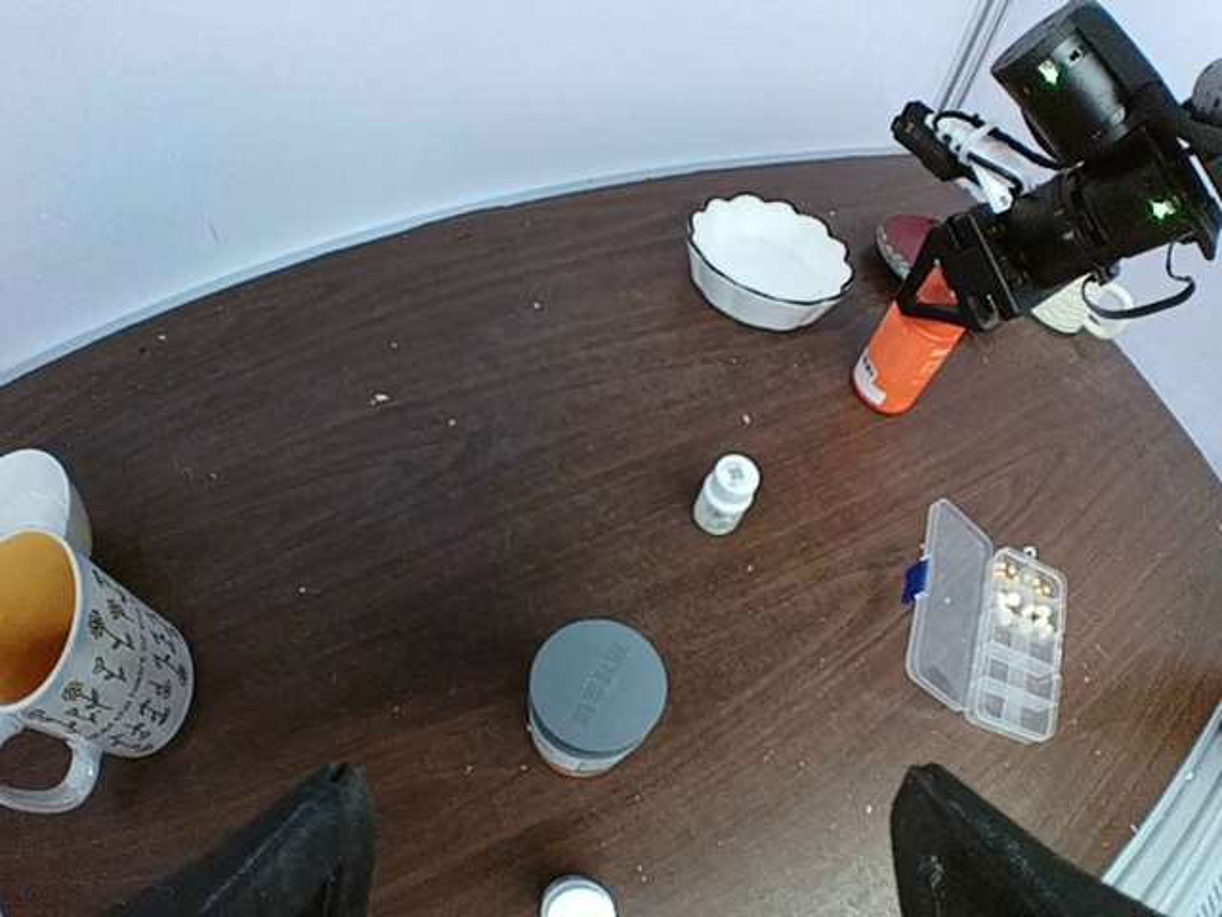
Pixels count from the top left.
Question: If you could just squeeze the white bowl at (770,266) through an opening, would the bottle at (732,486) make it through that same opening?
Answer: Yes

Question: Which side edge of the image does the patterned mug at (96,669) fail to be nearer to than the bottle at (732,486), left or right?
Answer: Right

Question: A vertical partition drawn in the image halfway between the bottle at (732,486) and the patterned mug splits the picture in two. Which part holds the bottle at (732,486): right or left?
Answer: Right

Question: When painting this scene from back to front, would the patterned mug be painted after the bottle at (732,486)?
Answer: Yes

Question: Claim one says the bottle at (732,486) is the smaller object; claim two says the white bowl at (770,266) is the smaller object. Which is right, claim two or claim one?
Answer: Claim one

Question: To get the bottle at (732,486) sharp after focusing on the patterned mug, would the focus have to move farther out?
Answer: Yes

